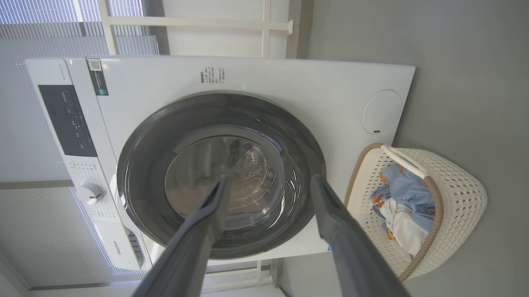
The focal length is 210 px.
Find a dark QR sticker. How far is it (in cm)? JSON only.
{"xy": [97, 76], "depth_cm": 35.7}
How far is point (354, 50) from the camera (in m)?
0.729
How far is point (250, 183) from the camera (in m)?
0.566
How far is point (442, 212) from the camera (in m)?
0.303
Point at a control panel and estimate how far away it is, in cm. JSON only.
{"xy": [65, 119], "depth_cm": 38.1}
